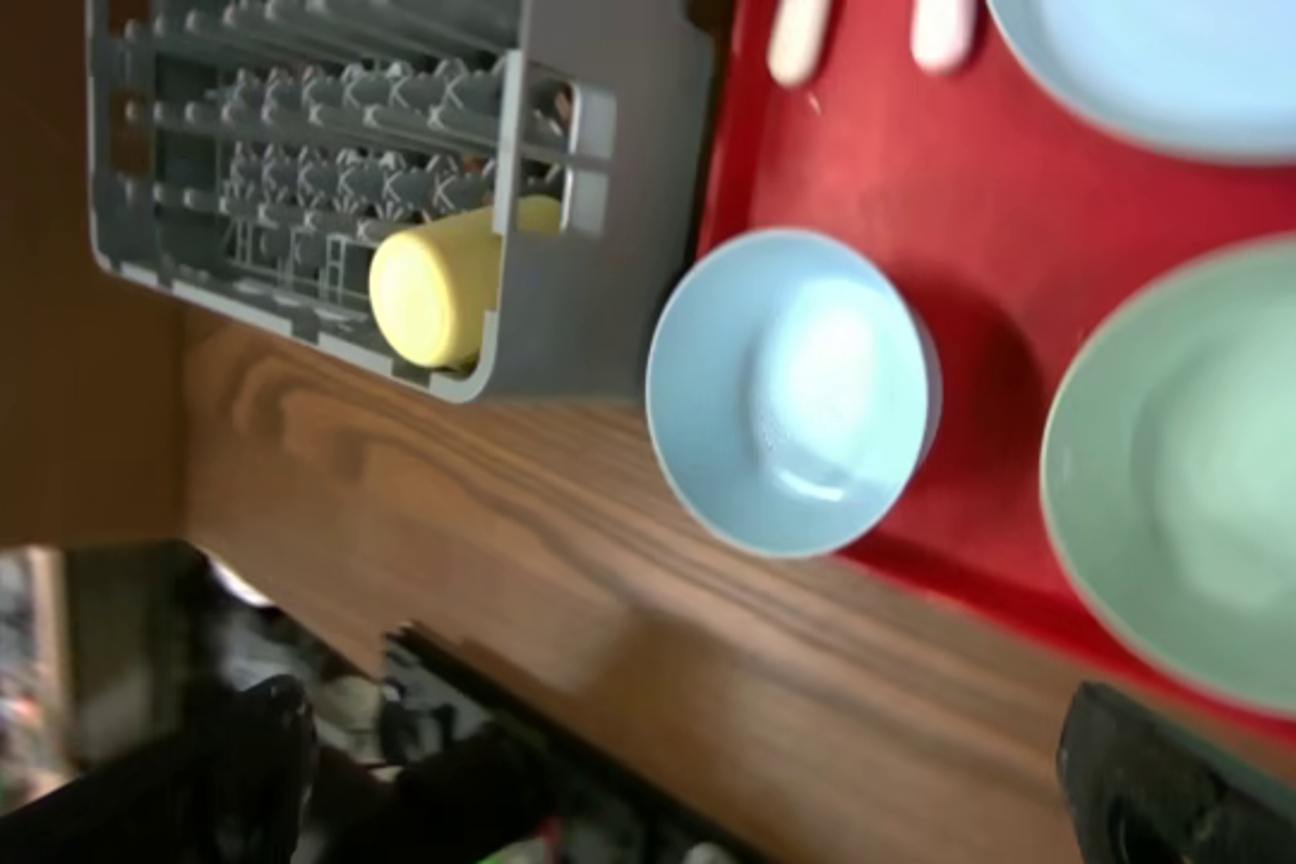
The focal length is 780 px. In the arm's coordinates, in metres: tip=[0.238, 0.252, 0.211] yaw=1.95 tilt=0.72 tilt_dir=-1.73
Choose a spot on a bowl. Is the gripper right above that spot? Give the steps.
Bowl: pixel (1251, 454)
Where the gripper would land: (1033, 510)
Gap right in the picture: about 0.052 m
Gap up in the picture: about 0.016 m
Picture right, in the arm's axes = (cos(yaw), sin(yaw)) = (cos(1.95), sin(1.95)) = (-0.370, 0.929)
Picture up, in the arm's axes = (-sin(yaw), cos(yaw)) = (-0.929, -0.370)
Move = gap right * picture right + gap up * picture up = 0.052 * (-0.370, 0.929) + 0.016 * (-0.929, -0.370) = (-0.034, 0.042) m
Target = tip + move = (0.238, 0.252) + (-0.034, 0.042) = (0.204, 0.294) m
Distance to move = sqrt((-0.034)^2 + 0.042^2) = 0.054 m
Lined up (within 0.02 m)? 0.054 >= 0.02, so no
